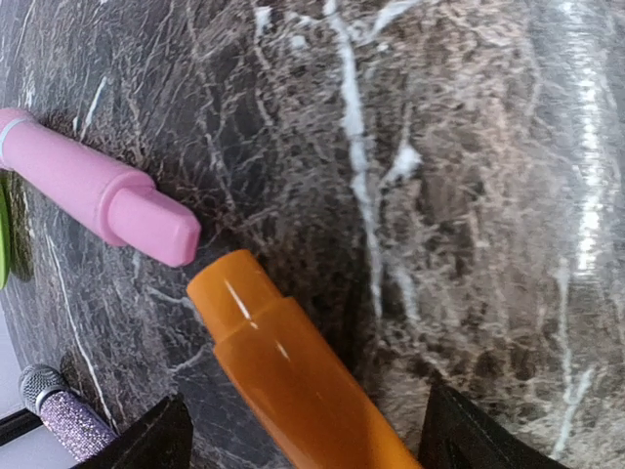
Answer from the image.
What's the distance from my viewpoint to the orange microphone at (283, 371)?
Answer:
0.084 m
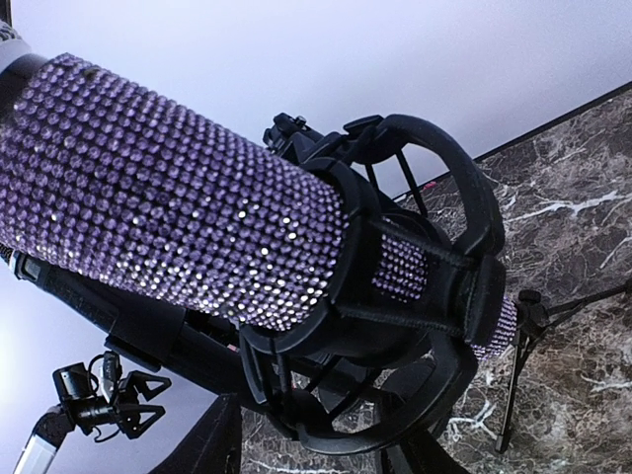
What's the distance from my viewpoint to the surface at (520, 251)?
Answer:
0.337 m
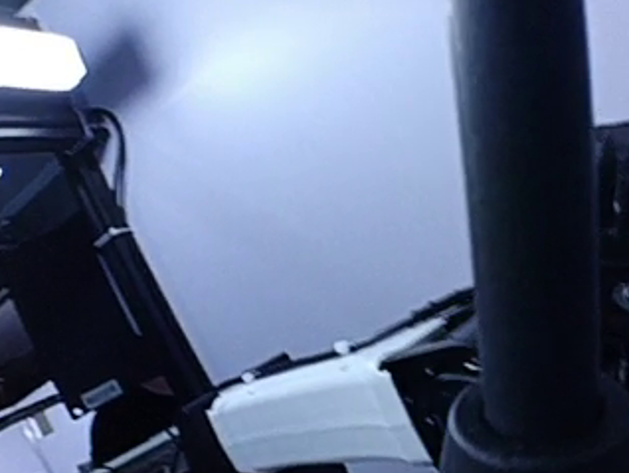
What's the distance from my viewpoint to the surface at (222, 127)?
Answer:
0.636 m
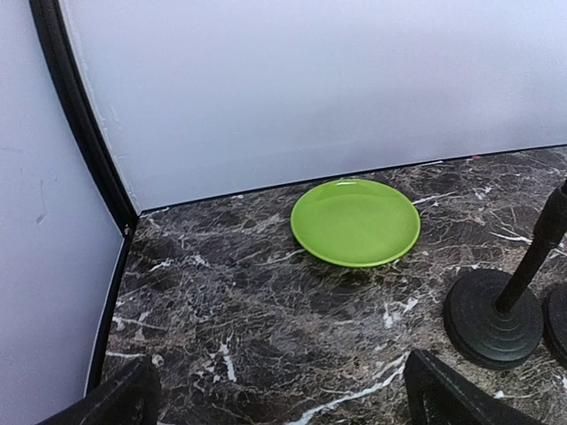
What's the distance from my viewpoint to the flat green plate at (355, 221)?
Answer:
0.352 m
